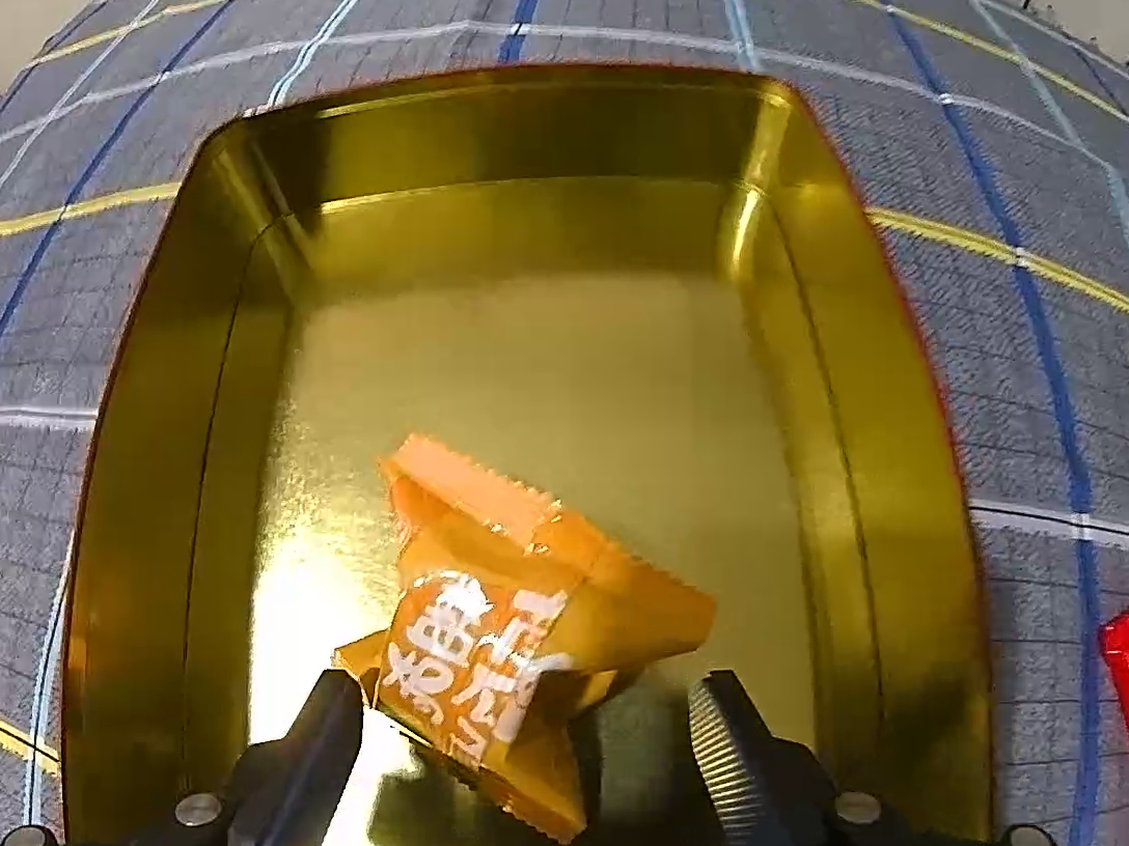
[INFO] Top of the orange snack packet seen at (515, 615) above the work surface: 4.8 cm
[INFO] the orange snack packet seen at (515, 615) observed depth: 10.2 cm
